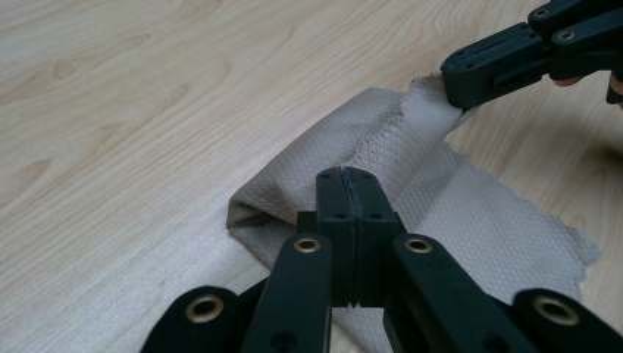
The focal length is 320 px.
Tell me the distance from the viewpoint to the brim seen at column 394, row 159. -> I'd need a view that shows the brim, and this one doesn't.
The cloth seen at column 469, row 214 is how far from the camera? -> Depth: 17.4cm.
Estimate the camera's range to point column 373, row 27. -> I'd estimate 26.1cm.
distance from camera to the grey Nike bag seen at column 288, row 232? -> No grey Nike bag in view, so I can't say.
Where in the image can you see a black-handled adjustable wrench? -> I don't see a black-handled adjustable wrench.
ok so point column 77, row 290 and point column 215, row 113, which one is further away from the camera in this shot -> Point column 215, row 113 sits farther back.
